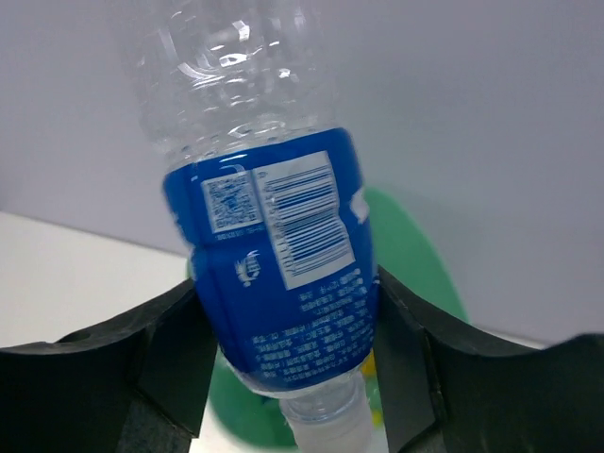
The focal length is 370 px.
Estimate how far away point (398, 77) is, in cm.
26.8
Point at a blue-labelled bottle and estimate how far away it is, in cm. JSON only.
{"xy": [262, 184], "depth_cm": 9.4}
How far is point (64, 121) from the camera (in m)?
0.42
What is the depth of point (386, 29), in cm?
24.3
